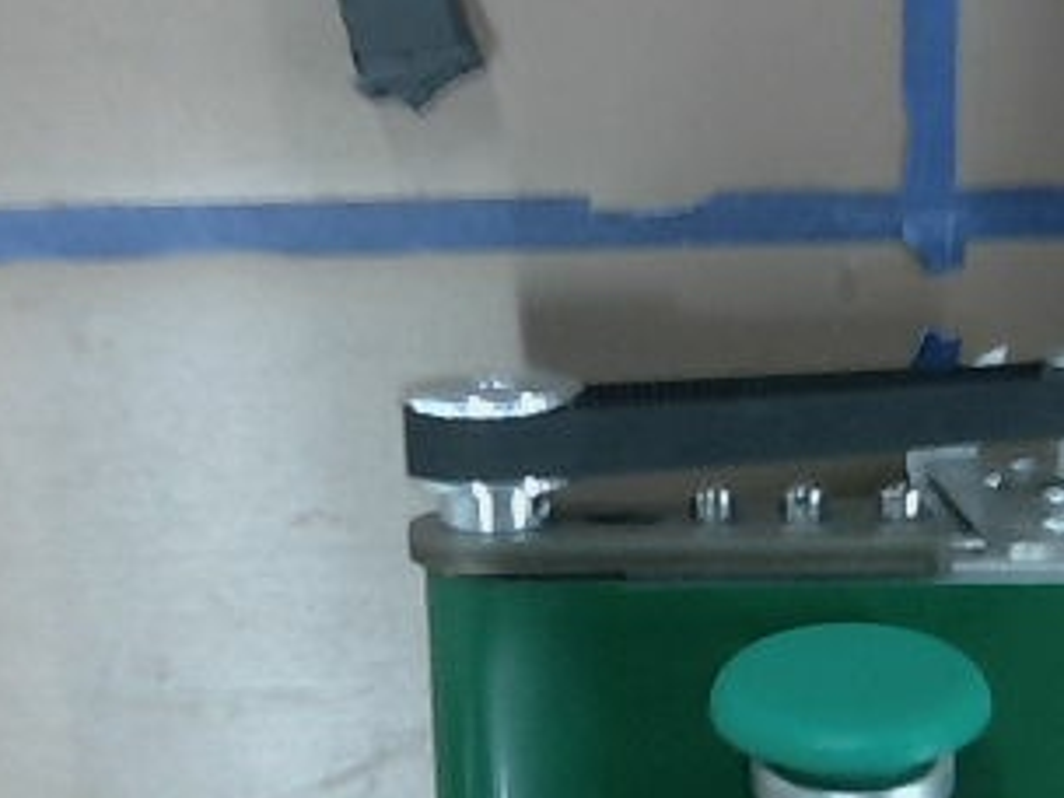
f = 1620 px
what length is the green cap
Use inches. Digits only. 1.6
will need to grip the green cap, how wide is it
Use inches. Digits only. 1.0
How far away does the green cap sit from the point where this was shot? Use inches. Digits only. 9.2
